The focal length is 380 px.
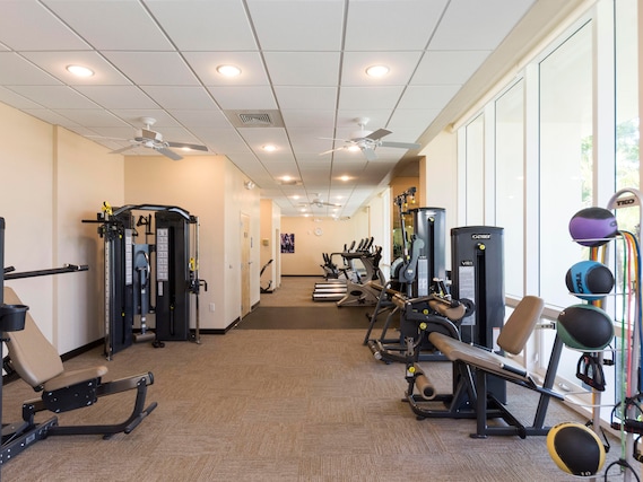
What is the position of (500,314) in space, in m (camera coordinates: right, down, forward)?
(1.69, 0.70, 3.62)

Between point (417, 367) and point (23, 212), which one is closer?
point (417, 367)

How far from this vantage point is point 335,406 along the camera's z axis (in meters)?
3.31

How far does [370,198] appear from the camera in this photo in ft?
39.3

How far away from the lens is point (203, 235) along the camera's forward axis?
243 inches

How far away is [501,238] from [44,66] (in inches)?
168

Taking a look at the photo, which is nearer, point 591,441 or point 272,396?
point 591,441

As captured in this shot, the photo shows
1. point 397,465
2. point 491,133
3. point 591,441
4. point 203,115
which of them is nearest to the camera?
point 591,441

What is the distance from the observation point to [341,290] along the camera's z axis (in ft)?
36.8

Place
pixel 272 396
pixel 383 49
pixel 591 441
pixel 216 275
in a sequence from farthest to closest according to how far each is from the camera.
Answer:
pixel 216 275, pixel 272 396, pixel 383 49, pixel 591 441

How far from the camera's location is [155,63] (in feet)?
10.2

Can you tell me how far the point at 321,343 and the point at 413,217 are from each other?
2231 mm

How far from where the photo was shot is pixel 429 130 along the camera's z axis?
514 cm

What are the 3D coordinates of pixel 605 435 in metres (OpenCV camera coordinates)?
(2.02, 1.38, 2.71)

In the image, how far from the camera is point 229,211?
21.5ft

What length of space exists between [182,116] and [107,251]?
194 cm

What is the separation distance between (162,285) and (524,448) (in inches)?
193

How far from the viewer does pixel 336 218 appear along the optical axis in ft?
60.6

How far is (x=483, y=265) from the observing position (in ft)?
12.1

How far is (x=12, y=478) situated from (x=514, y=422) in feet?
10.9

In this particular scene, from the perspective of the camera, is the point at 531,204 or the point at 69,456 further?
the point at 531,204

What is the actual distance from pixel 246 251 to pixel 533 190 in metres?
5.48

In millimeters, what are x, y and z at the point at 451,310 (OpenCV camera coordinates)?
(1072, 578, 3147)
